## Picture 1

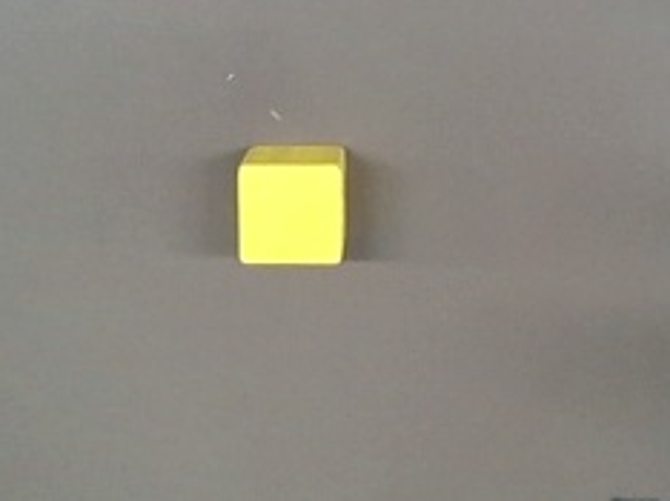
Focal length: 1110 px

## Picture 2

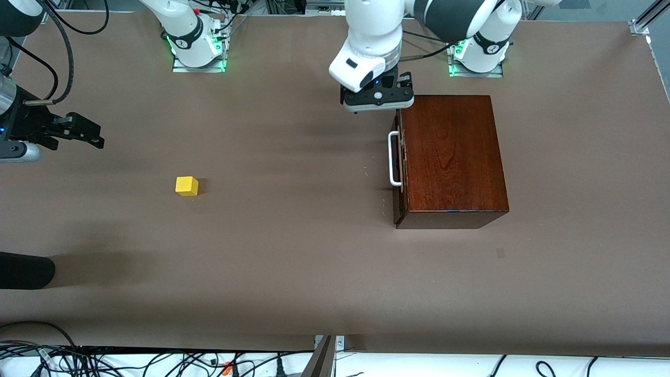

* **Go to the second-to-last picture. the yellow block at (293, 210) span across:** 5.3 centimeters
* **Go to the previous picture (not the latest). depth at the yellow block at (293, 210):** 53.0 centimeters
